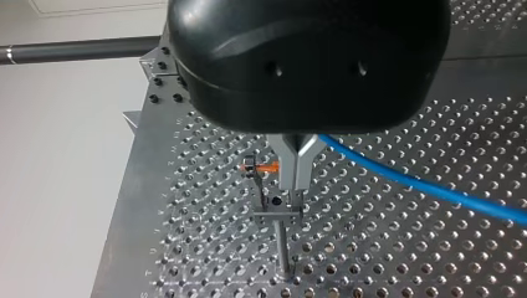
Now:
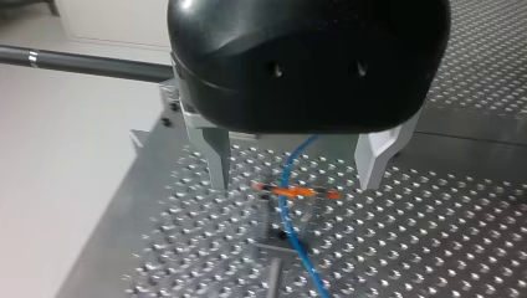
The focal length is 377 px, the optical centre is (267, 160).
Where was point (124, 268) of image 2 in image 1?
[150, 244]
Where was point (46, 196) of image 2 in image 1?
[61, 179]
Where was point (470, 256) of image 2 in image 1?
[459, 175]
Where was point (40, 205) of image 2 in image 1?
[57, 189]
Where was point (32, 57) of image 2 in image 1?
[10, 54]
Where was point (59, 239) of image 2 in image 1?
[83, 216]
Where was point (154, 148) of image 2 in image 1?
[150, 127]
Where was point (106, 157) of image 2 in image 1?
[107, 131]
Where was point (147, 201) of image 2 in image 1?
[155, 180]
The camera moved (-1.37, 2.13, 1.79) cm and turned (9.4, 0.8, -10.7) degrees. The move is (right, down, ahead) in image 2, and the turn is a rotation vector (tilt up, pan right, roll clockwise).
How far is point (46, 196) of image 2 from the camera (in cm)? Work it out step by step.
In image 1: (61, 179)
Lens distortion: small
With the camera's turn undone = (61, 179) rotated by (-9.4, -0.8, 10.7) degrees = (46, 202)
Shift in y = 202 − 196 = 6 px, too small to triangulate
Estimated depth ≈ 125.7 cm
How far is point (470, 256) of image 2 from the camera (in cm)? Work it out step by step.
In image 1: (459, 175)
Lens distortion: small
With the camera's turn undone = (459, 175) rotated by (-9.4, -0.8, 10.7) degrees = (446, 273)
Shift in x = 446 − 470 = -24 px
Pixels from centre = 446 − 267 = 179 px
Depth = (focal length × move right − pixels from centre × move ahead) / shift = (377 × (-1.37) − 179 × 1.79) / (-24) = (-516.49 − 320.41) / (-24) = -836.9 / (-24) = 34.9 cm
